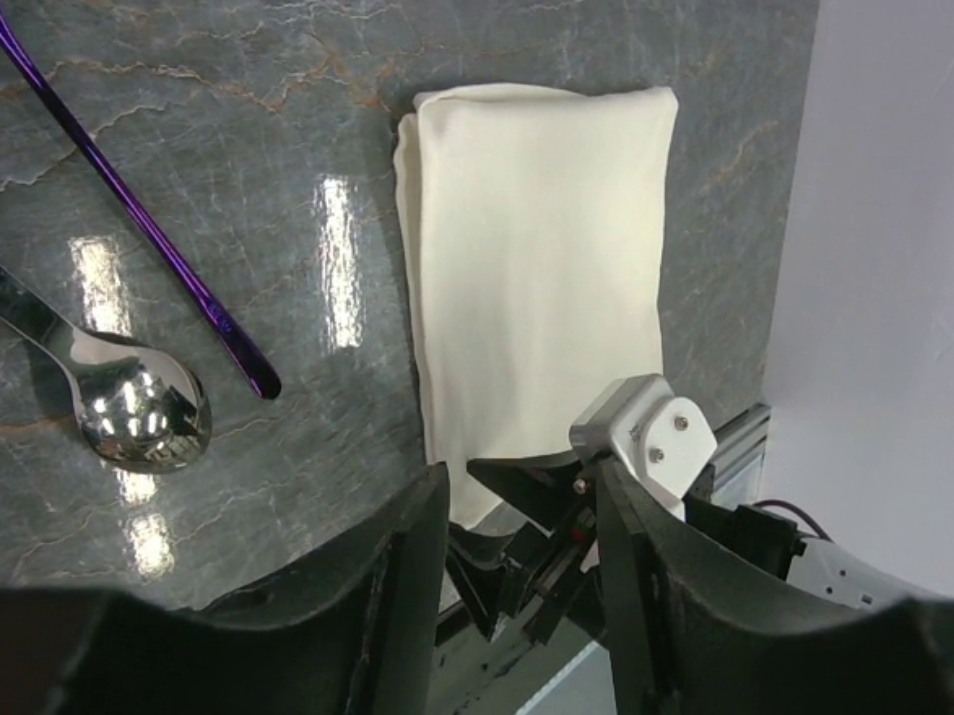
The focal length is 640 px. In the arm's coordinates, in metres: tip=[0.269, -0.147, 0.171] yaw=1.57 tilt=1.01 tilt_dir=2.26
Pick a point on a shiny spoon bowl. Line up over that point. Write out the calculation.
Shiny spoon bowl: at (140, 405)
Going straight down, the gripper lands at: (196, 359)
Gap right in the picture ≈ -0.027 m
Gap up in the picture ≈ -0.009 m
Picture right, in the arm's axes = (cos(yaw), sin(yaw)) = (cos(1.57), sin(1.57)) = (0.001, 1.000)
Picture up, in the arm's axes = (-sin(yaw), cos(yaw)) = (-1.000, 0.001)
Move = gap right × picture right + gap up × picture up = -0.027 × (0.001, 1.000) + (-0.009) × (-1.000, 0.001) = (0.009, -0.027) m
Target = tip + move = (0.269, -0.147) + (0.009, -0.027) = (0.278, -0.174) m
Length of the move = √(0.009² + (-0.027)²) = 0.028 m
Lined up before moving (within 0.02 m)? 0.028 ≥ 0.02, so no
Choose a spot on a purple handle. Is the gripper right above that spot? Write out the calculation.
Purple handle: at (264, 381)
Going straight down, the gripper lands at: (196, 359)
Gap right in the picture ≈ 0.025 m
Gap up in the picture ≈ -0.014 m
Picture right, in the arm's axes = (cos(yaw), sin(yaw)) = (cos(1.57), sin(1.57)) = (0.001, 1.000)
Picture up, in the arm's axes = (-sin(yaw), cos(yaw)) = (-1.000, 0.001)
Move = gap right × picture right + gap up × picture up = 0.025 × (0.001, 1.000) + (-0.014) × (-1.000, 0.001) = (0.014, 0.025) m
Target = tip + move = (0.269, -0.147) + (0.014, 0.025) = (0.283, -0.122) m
Length of the move = √(0.014² + 0.025²) = 0.029 m
Lined up (within 0.02 m)? 0.029 ≥ 0.02, so no
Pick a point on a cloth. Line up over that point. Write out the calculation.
Cloth: at (530, 186)
Going straight down, the gripper lands at: (196, 359)
Gap right in the picture ≈ 0.200 m
Gap up in the picture ≈ 0.064 m
Picture right, in the arm's axes = (cos(yaw), sin(yaw)) = (cos(1.57), sin(1.57)) = (0.001, 1.000)
Picture up, in the arm's axes = (-sin(yaw), cos(yaw)) = (-1.000, 0.001)
Move = gap right × picture right + gap up × picture up = 0.200 × (0.001, 1.000) + 0.064 × (-1.000, 0.001) = (-0.064, 0.200) m
Target = tip + move = (0.269, -0.147) + (-0.064, 0.200) = (0.205, 0.053) m
Length of the move = √((-0.064)² + 0.200²) = 0.210 m
Lined up before moving (within 0.02 m)? 0.210 ≥ 0.02, so no
